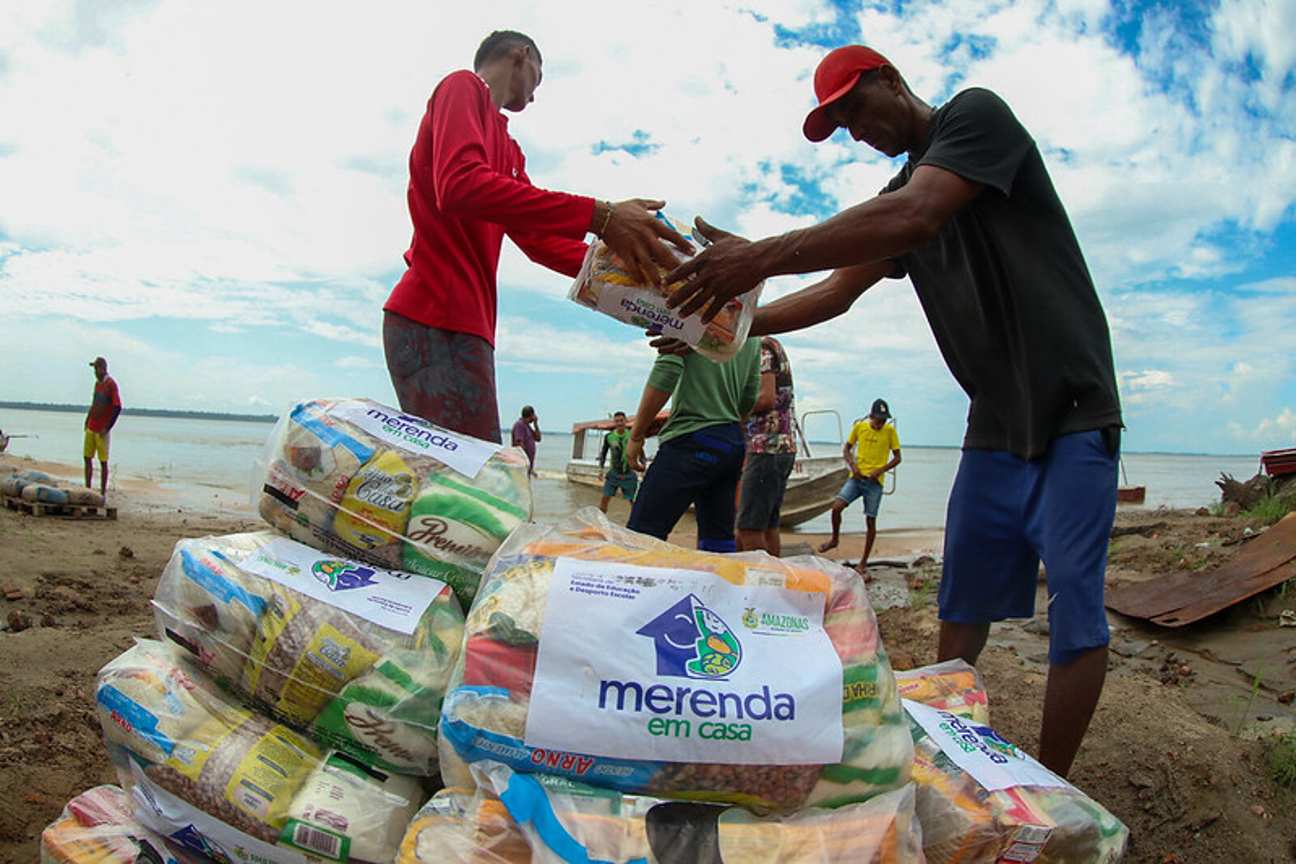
Straight-line distance, the white plastic package at 654,308 to pixel 245,714: 1.20 metres.
Between pixel 245,714 and the white plastic package at 654,308, the more distant from the lens is the white plastic package at 654,308.
The 3D distance between pixel 729,652 and pixel 800,717 comes to 0.15 metres.
The z-distance from the camera to pixel 729,652 is 1.48 metres.
Along the camera's viewing axis, pixel 756,645 is 1.50 metres out.
The estimated depth of pixel 800,717 from the camera is 1.42 metres.
